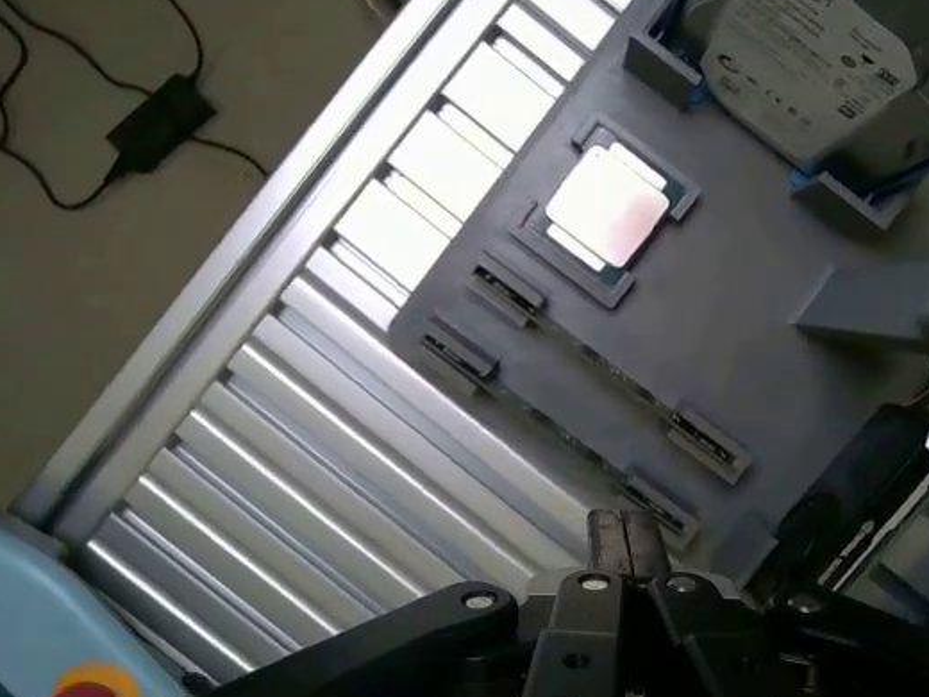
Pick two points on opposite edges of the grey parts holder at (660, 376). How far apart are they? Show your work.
Actual span: about 17.2 cm
Edge pixels: (560, 481), (790, 174)
Span in pixels = sqrt((790 - 560)^2 + (481 - 174)^2) = 384 px
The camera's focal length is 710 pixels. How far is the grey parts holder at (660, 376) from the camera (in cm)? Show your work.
Depth = focal length * actual span / span in pixels = 710 * 17.2 / 384 = 31.8 cm
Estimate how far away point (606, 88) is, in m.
0.310
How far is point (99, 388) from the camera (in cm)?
121.4
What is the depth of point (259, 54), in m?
1.177
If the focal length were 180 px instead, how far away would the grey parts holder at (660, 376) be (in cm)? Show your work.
Depth = focal length * actual span / span in pixels = 180 * 17.2 / 384 = 8.1 cm
